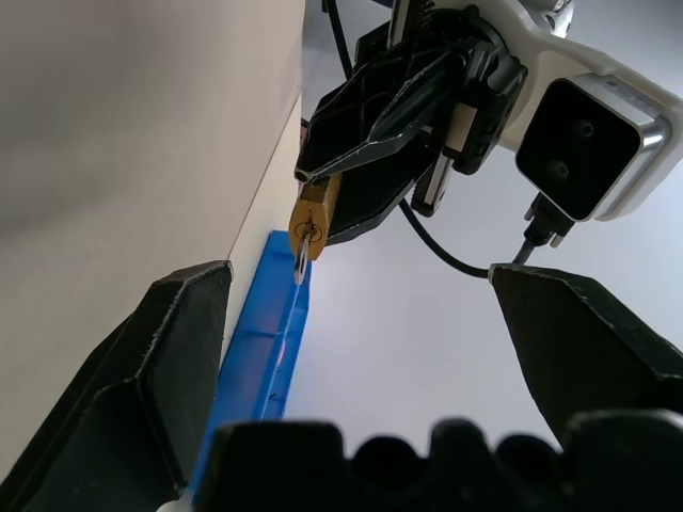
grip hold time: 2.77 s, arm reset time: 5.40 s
Estimate the distance from the camera to the surface at (267, 336). Tell me briefly.
It's 47.2 cm away.
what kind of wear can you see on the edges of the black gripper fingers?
the edges have pale scuffs and scratches where the black finish has worn.
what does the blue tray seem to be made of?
it looks like it's made of plastic.
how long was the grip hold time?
2.77 s
depth from camera for the padlock seen at (311, 223)
Tell me briefly.
Somewhere near 11.2 cm.
Of the key seen at (302, 257) and the surface at (267, 249), which sits deeper in the scene? Tell me briefly.
That's the surface at (267, 249).
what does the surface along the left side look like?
it's a plain, pale beige surface, like a tabletop seen at a tilt.
